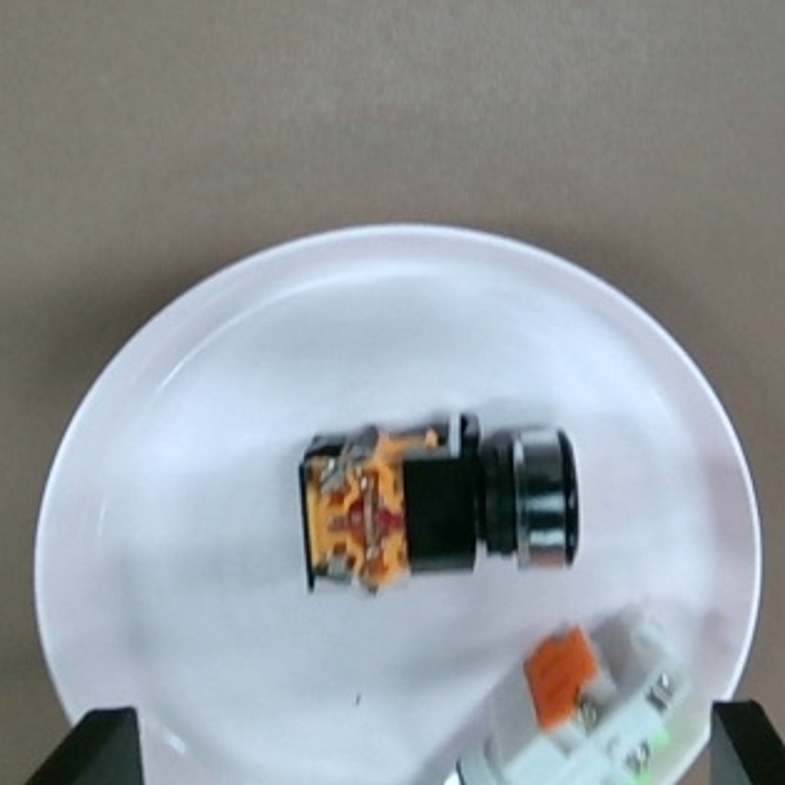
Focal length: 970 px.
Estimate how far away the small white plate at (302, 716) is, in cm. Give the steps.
Actual span ~ 18.6 cm
Edges: (38, 566), (758, 566)
Apparent span = 758 - 38 = 720 px
Distance from the camera = focal length * actual span / apparent span = 970 * 18.6 / 720 = 25.1 cm
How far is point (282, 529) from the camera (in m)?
0.255
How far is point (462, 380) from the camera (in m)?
0.252
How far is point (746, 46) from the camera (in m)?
0.248
